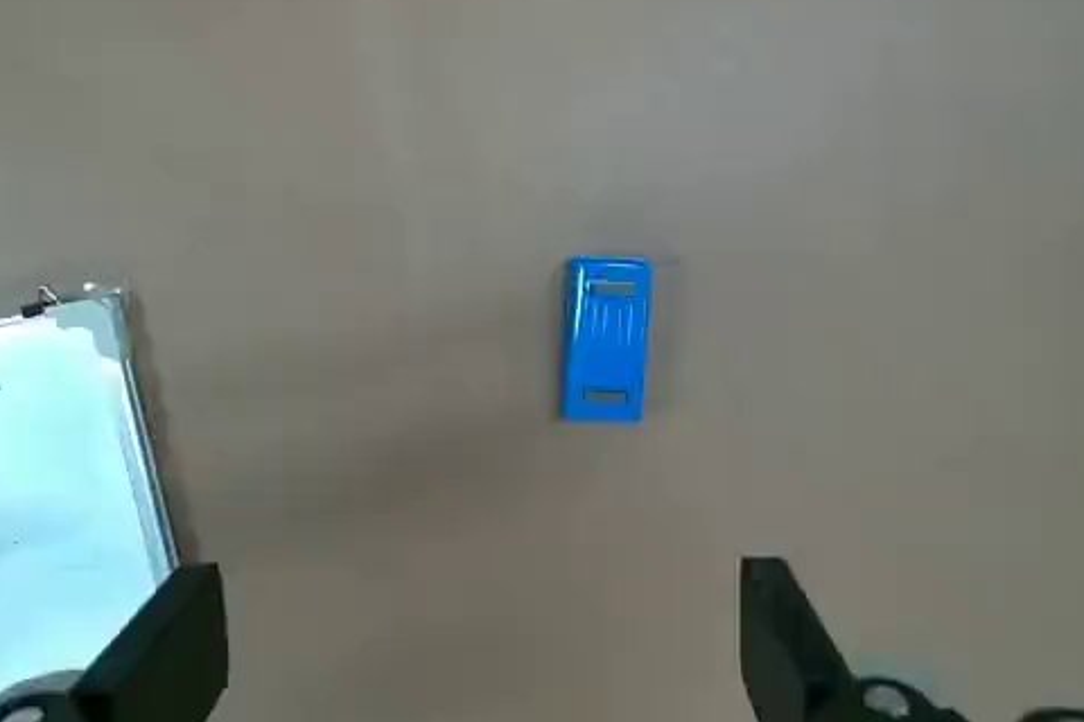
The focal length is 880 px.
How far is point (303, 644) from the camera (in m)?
0.625
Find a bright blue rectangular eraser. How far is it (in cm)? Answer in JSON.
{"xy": [608, 289], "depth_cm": 56.3}
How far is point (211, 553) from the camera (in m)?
0.621
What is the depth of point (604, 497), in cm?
61.3
